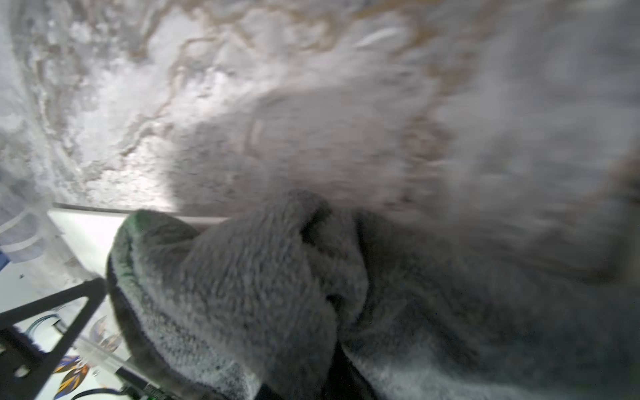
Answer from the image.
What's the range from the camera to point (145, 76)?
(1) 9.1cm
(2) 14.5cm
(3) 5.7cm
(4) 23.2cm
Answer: (1)
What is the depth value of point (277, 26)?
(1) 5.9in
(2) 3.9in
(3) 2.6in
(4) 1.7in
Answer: (3)
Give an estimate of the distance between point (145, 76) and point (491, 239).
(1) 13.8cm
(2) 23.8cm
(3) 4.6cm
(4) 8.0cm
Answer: (1)
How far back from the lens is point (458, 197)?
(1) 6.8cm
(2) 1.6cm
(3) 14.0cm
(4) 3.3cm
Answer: (1)
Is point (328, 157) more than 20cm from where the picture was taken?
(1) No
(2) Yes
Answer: (1)
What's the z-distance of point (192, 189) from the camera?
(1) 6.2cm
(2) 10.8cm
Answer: (2)
